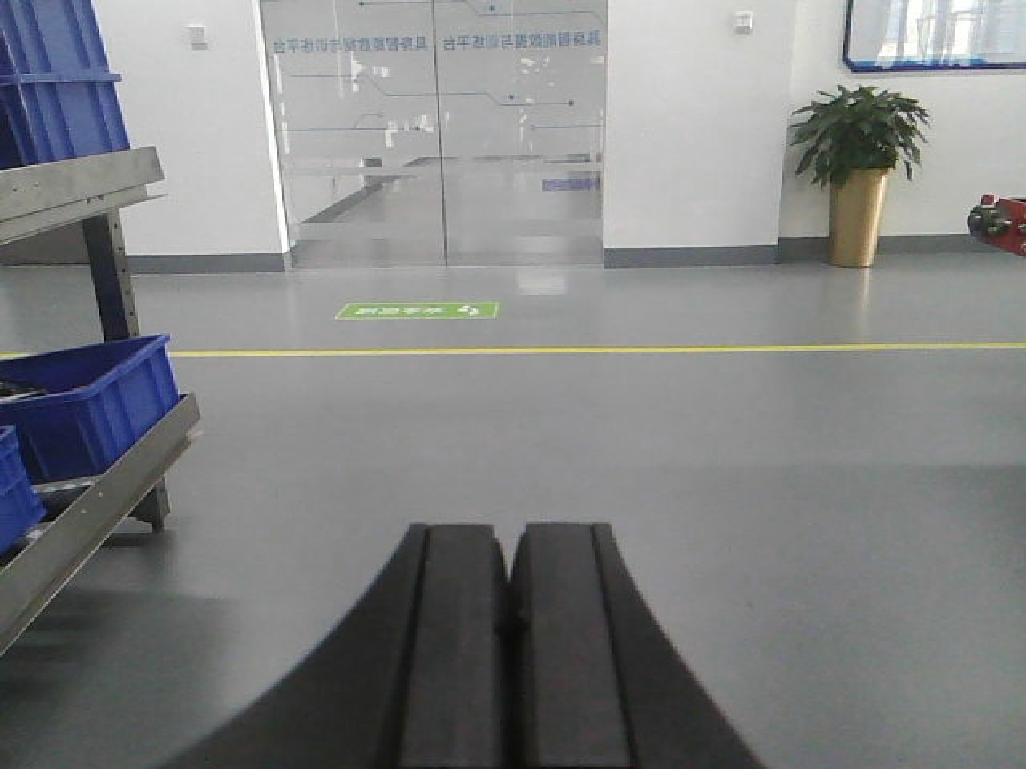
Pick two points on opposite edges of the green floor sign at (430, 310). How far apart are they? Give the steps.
True size ≈ 72.7 cm
Edge pixels: (339, 310), (499, 310)
Size in pixels = 499 - 339 = 160 px
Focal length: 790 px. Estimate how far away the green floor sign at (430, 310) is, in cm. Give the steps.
Distance = focal length · true size / size in pixels = 790 · 72.7 / 160 = 359.0 cm
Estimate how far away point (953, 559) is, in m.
1.690
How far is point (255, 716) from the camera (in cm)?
8.1
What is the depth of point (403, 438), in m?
2.300
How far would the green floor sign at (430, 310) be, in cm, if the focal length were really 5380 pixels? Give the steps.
Distance = focal length · true size / size in pixels = 5380 · 72.7 / 160 = 2444.5 cm
